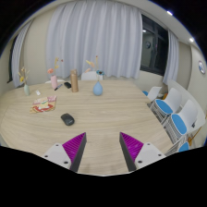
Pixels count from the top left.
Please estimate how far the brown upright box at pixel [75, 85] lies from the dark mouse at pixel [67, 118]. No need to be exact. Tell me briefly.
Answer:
They're about 360 millimetres apart.
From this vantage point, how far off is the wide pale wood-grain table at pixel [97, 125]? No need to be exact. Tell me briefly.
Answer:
Roughly 458 millimetres.
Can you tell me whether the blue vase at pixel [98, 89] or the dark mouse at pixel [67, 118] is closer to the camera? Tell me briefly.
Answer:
The dark mouse is the nearer one.
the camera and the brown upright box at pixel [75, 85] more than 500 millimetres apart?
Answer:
Yes
